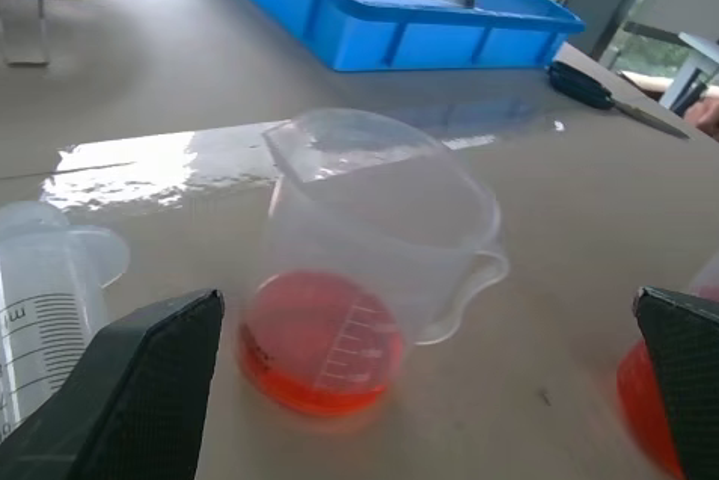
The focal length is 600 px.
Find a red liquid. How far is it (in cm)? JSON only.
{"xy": [330, 347], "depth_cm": 19.5}
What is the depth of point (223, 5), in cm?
46.4
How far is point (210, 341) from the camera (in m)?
0.092
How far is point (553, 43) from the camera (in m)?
0.641
